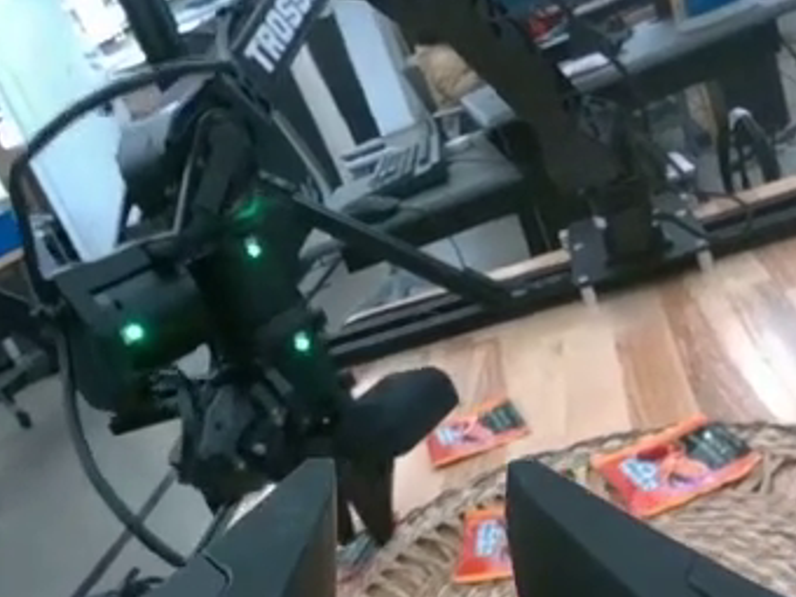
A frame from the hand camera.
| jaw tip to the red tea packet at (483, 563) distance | 0.334m. |
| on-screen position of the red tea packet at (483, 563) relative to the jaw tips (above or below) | Below. |
